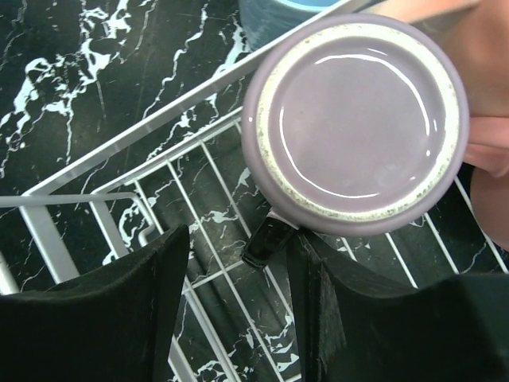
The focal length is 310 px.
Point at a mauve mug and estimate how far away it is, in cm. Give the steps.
Location: (355, 111)
Edges: (242, 141), (466, 141)
Size in pixels = 466 − 242 = 224 px
Real size ≈ 7.8 cm
Depth = focal length × real size / size in pixels = 310 × 7.8 / 224 = 10.8 cm
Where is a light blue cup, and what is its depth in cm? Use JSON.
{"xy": [266, 19], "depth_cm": 17.7}
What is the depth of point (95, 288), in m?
0.071
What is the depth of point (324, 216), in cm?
11.1
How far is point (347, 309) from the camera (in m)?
0.069
